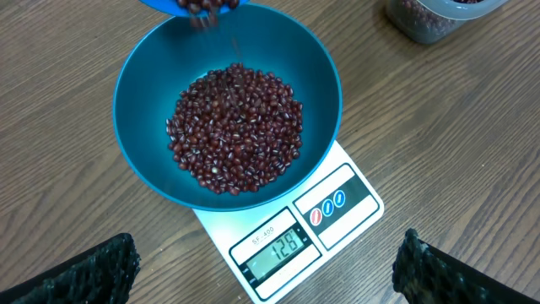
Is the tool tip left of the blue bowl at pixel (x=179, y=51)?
no

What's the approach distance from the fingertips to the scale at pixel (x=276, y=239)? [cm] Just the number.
12.1

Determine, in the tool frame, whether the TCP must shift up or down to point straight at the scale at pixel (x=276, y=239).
down

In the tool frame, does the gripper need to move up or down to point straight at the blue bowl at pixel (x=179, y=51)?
up

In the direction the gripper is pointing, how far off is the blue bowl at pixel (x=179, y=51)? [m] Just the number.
0.185

